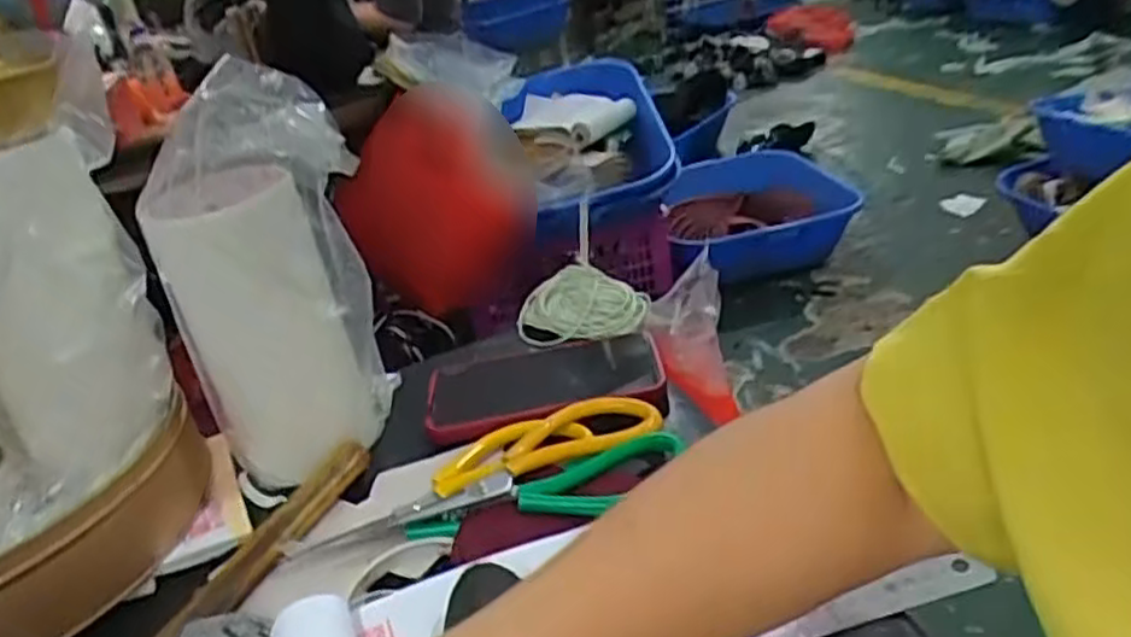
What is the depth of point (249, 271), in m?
0.49
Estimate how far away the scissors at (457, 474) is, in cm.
52.0
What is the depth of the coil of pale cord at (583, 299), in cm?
68.8
